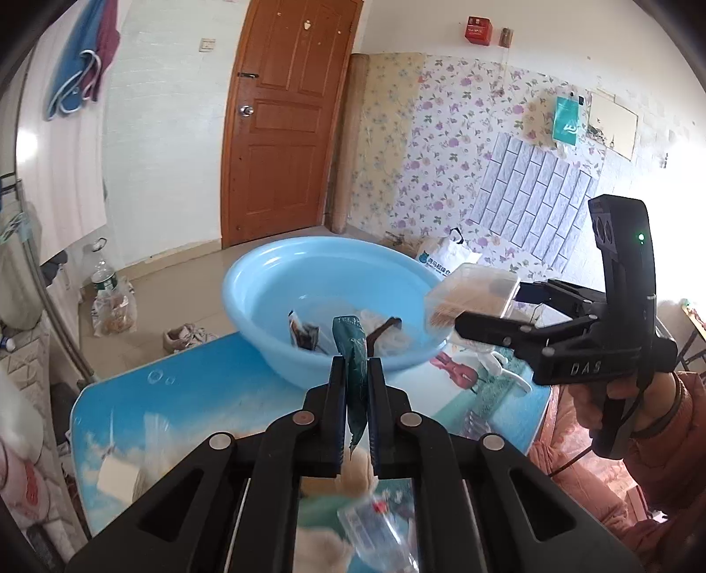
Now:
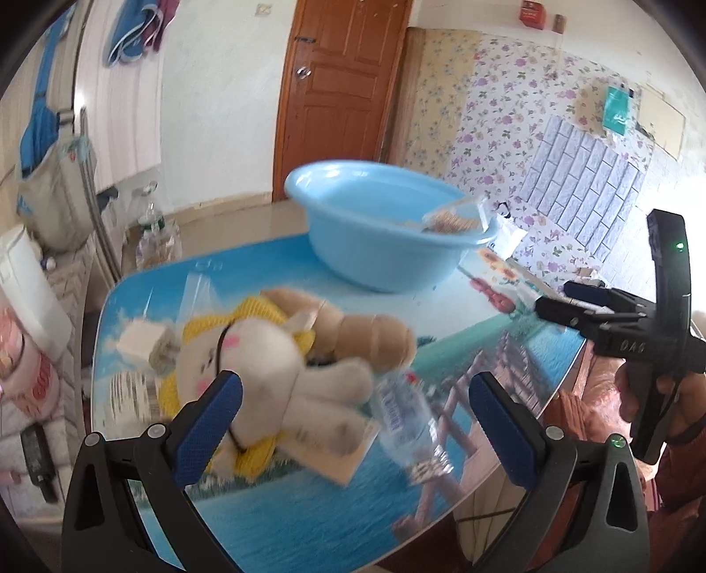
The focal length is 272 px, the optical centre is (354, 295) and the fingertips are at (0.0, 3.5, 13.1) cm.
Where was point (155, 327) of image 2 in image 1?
[128, 467]
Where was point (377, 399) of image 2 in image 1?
[349, 525]
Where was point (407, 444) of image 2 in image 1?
[382, 560]
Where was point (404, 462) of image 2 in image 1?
out of view
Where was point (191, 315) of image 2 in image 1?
[158, 452]
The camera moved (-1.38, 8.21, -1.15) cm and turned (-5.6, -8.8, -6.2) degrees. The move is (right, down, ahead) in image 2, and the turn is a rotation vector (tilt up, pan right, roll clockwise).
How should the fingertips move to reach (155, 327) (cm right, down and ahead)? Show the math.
In image 1: (128, 467)
Lens distortion: too large to triangulate
Estimated depth ≈ 17.9 cm
Right of the camera ≈ -16.4 cm
Down from the camera ≈ 2.6 cm
From the fingertips = (right, down, depth) - fingertips = (-16.4, 2.6, 17.9) - (0.0, 3.5, 13.1) = (-16.4, -0.9, 4.8) cm
Would closing now pinch that exact spot? no
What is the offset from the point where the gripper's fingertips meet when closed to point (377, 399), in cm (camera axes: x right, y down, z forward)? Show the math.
In image 1: (349, 525)
Lens distortion: too large to triangulate
Estimated depth ≈ 17.0 cm
Right of the camera ≈ 1.5 cm
Down from the camera ≈ 6.9 cm
From the fingertips = (right, down, depth) - fingertips = (1.5, 6.9, 17.0) - (0.0, 3.5, 13.1) = (1.5, 3.4, 3.9) cm
Would closing now pinch that exact spot? no
